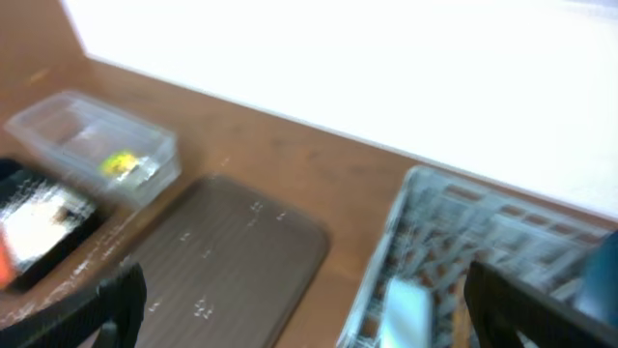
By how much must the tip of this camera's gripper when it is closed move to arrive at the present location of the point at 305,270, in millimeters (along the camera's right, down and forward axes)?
(-1, 128, 430)

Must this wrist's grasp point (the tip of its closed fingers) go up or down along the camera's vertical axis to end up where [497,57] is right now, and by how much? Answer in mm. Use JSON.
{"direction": "up", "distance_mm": 231}

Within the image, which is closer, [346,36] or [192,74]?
[346,36]

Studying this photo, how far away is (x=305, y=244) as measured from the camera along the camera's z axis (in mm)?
559

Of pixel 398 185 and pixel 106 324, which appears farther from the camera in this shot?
pixel 398 185

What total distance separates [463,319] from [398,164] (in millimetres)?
342

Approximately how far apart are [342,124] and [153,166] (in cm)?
42.4

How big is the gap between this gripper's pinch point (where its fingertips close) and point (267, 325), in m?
0.420

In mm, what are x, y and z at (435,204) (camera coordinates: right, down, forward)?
(241, 59, 579)

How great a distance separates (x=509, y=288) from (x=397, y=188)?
604mm

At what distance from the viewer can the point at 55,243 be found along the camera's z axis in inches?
21.02

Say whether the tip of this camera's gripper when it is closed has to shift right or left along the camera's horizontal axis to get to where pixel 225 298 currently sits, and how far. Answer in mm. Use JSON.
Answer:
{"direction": "left", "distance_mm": 126}

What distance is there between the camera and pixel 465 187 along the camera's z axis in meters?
0.540

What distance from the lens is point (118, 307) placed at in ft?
0.263

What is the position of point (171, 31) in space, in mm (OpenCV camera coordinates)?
(-339, -355, 783)

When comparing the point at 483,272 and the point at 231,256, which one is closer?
the point at 483,272

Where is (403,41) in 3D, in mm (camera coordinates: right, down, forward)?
(179, -242, 576)

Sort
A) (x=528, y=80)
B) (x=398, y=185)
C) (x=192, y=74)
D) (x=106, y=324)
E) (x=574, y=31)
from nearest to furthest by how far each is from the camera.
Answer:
(x=106, y=324)
(x=574, y=31)
(x=528, y=80)
(x=398, y=185)
(x=192, y=74)

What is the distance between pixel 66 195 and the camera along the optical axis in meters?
0.603

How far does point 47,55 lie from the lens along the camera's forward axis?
0.874m

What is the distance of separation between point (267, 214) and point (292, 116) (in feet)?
0.999

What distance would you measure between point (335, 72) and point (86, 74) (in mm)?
733

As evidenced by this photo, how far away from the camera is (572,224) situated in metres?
0.493

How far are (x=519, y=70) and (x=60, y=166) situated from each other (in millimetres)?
897

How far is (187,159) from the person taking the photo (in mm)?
692

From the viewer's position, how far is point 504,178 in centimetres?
66.9

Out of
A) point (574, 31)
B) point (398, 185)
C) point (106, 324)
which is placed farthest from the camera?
point (398, 185)
